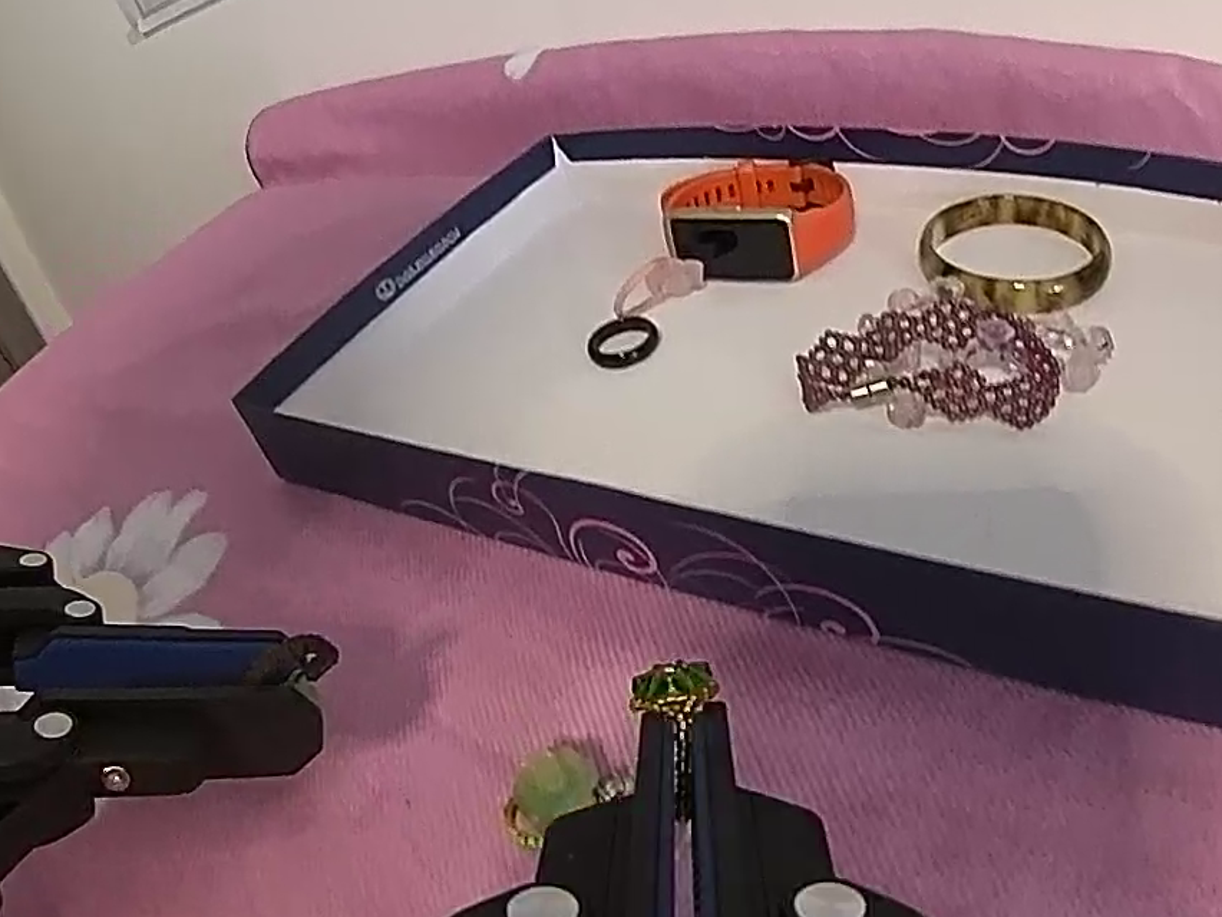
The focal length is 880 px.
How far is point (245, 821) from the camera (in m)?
0.176
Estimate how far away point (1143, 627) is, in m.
0.132
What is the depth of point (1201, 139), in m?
0.271
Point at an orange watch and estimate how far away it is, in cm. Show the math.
Pixel: (752, 217)
Edges: (663, 220), (854, 220)
Size in the image = 854 - 663 = 191 px
True size ~ 6.2 cm
Distance = focal length * true size / size in the image = 880 * 6.2 / 191 = 28.6 cm
